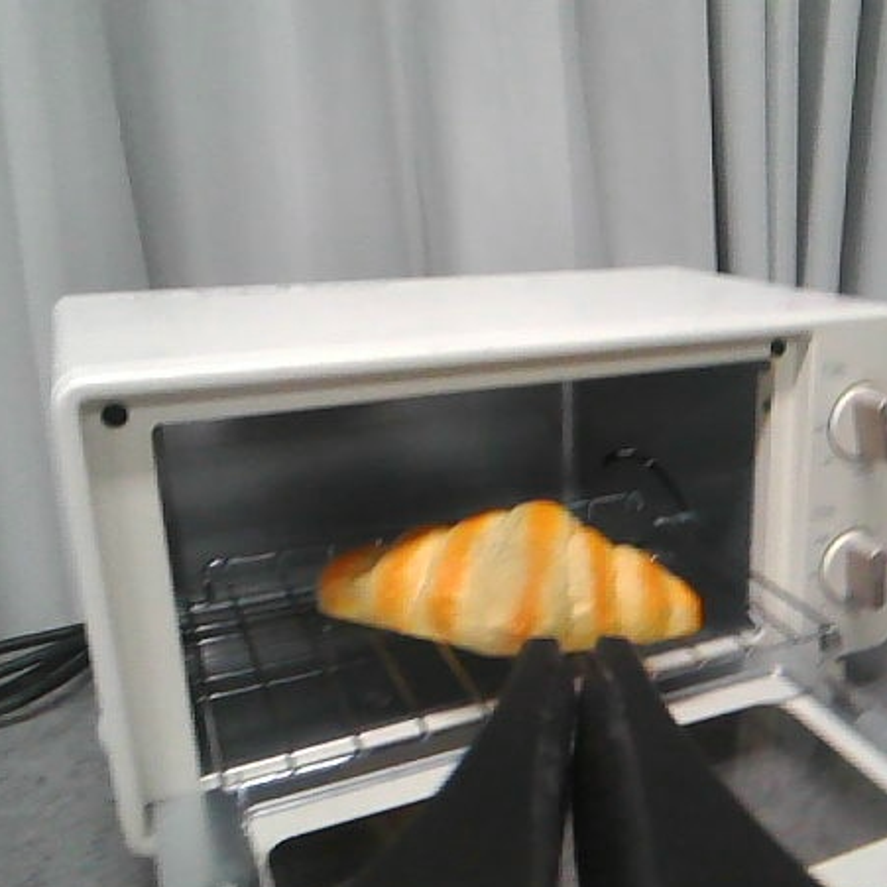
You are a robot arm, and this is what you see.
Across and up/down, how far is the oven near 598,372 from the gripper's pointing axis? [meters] right: 0.013 meters, then down: 0.039 meters
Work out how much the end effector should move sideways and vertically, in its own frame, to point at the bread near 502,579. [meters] left: 0.025 meters, then down: 0.114 meters
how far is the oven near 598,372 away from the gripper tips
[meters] around 0.270 meters
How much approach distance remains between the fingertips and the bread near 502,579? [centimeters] around 23.7 centimeters
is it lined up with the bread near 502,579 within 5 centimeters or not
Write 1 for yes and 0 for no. 0
